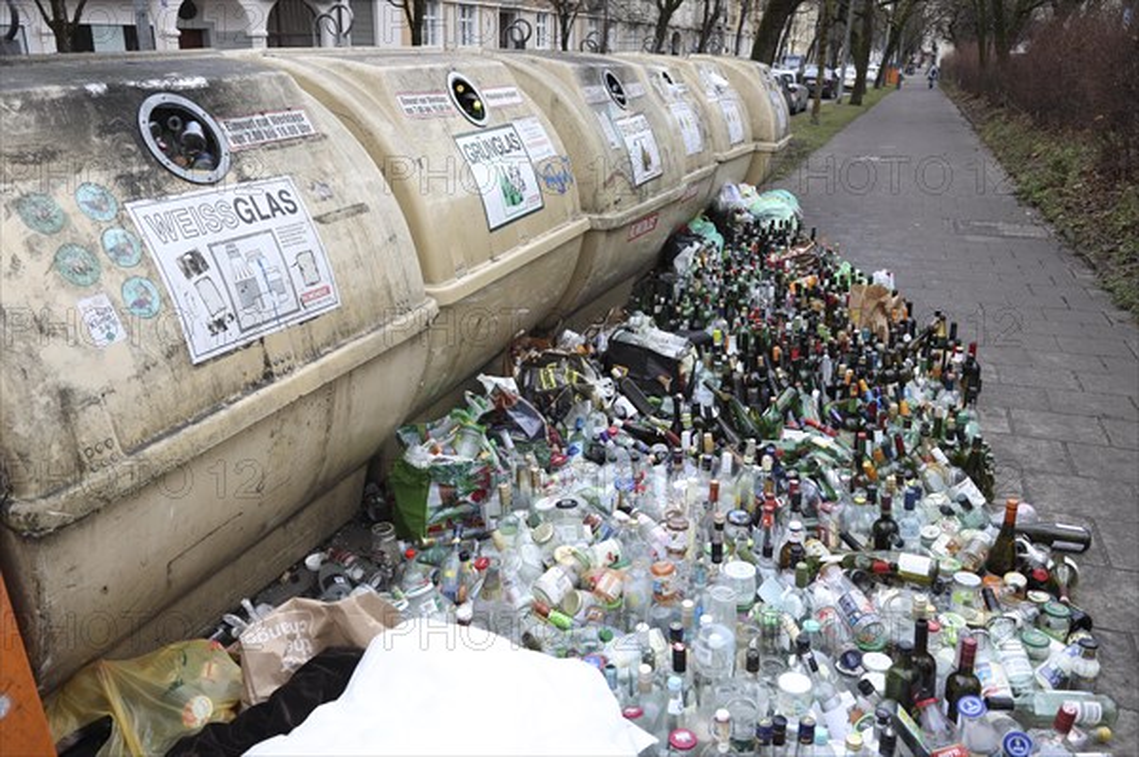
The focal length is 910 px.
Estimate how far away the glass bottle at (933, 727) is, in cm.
318.2
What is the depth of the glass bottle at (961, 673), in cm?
328.9
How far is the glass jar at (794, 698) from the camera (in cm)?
315.8
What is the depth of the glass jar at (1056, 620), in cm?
371.1
